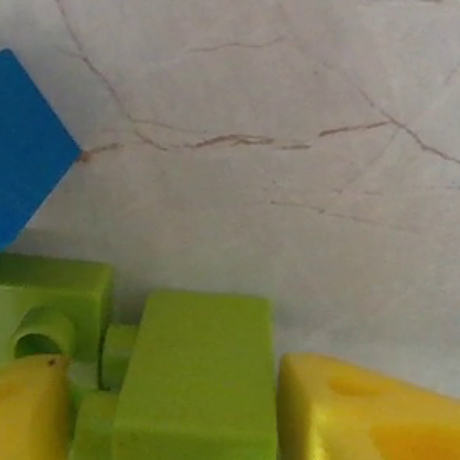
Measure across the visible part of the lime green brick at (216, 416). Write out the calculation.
Actual span: about 1.9 cm
Edges: (113, 416), (275, 416)
Span in the image = 275 - 113 = 162 px
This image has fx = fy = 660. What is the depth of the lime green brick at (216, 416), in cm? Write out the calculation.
Depth = focal length * actual span / span in the image = 660 * 1.9 / 162 = 7.7 cm
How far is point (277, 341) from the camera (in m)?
0.11
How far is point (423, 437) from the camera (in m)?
0.07
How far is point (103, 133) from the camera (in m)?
0.10
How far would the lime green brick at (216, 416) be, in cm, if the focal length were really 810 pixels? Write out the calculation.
Depth = focal length * actual span / span in the image = 810 * 1.9 / 162 = 9.5 cm
